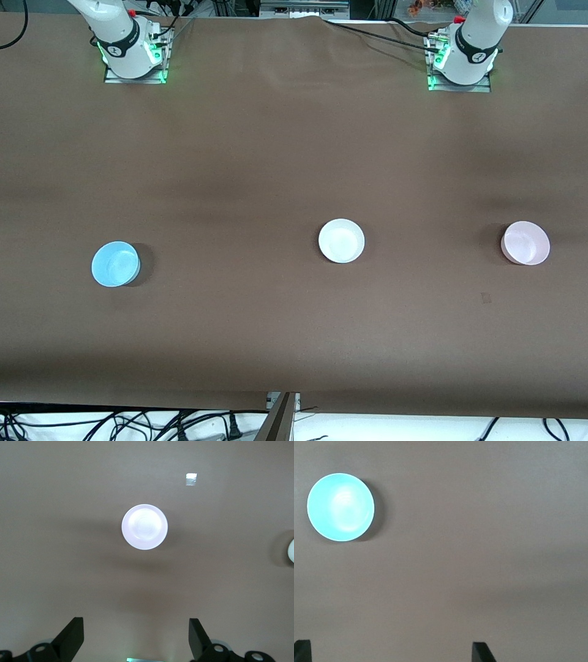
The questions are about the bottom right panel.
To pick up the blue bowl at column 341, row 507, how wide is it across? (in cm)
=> 12.2
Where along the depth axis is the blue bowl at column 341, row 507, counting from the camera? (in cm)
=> 51.9
